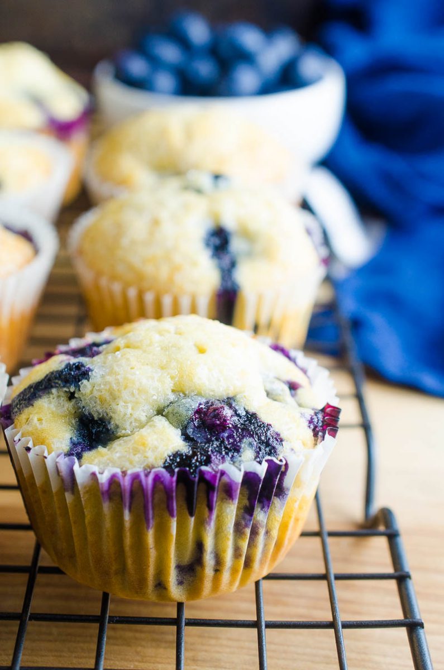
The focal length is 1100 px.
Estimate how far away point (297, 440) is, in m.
0.266
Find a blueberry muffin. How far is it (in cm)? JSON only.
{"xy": [200, 259], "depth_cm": 32.9}
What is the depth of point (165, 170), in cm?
38.2
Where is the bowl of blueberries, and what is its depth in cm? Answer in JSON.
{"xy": [230, 79], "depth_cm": 41.2}
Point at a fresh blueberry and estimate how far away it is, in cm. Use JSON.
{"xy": [240, 41], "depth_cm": 41.6}
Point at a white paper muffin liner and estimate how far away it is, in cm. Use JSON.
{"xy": [152, 304], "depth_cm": 33.1}
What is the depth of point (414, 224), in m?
0.434
